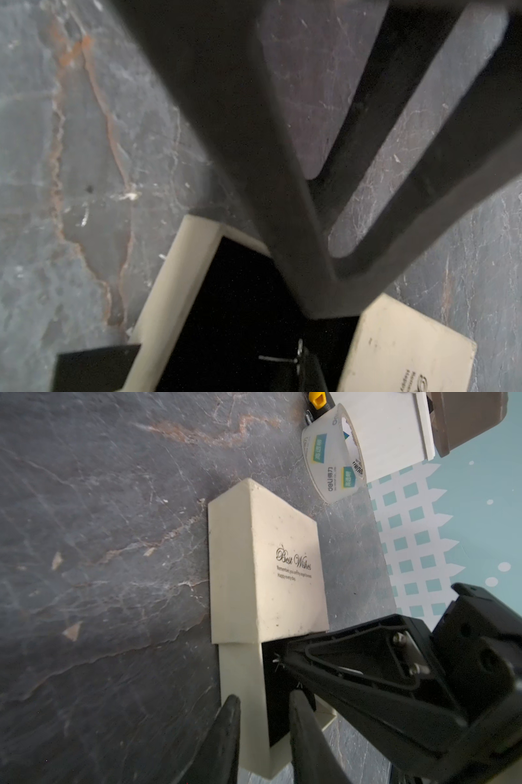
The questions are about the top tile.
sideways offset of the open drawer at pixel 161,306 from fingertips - left: 37 millimeters
